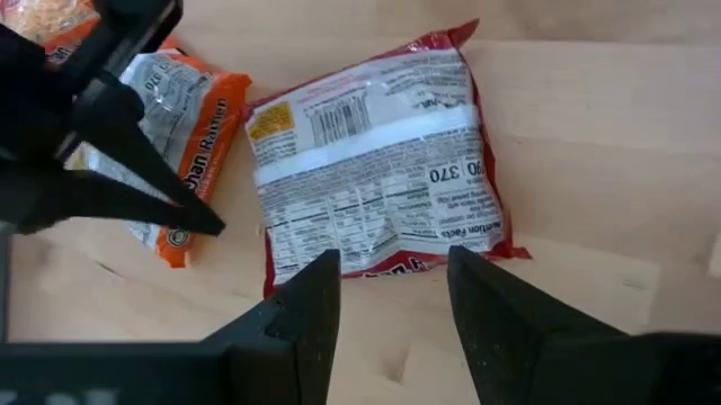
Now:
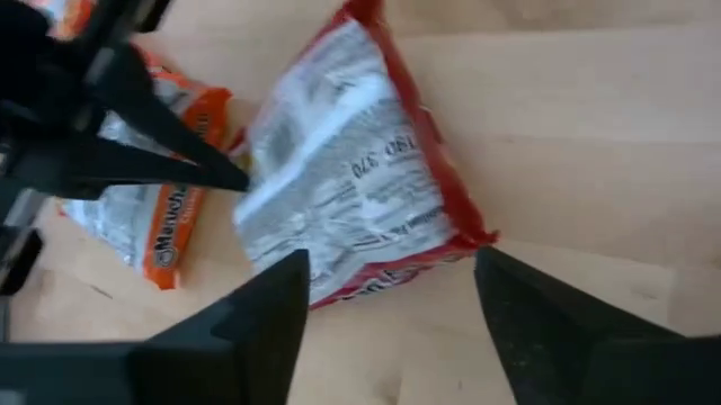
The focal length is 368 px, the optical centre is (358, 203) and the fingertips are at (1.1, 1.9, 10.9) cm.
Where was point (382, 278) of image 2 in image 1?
[408, 264]
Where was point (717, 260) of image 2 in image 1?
[698, 258]
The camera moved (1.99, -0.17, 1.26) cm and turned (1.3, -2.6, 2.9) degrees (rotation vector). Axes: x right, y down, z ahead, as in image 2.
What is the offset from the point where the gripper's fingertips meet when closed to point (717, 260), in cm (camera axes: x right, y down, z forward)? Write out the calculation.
Same point in image 1: (698, 258)
Lens distortion: small, but the parallax is too slight for a reliable depth
Estimated depth ≈ 13.1 cm
Right of the camera = (x - centre x) * depth / focal length = (717 - 358) * 13.1 / 368 = 12.8 cm
Down from the camera = (y - centre y) * depth / focal length = (260 - 203) * 13.1 / 368 = 2.0 cm
From the fingertips = (right, down, depth) - fingertips = (12.8, 2.0, 13.1) - (1.1, 1.9, 10.9) = (11.7, 0.1, 2.2) cm
Would the fingertips close on that exact spot? no
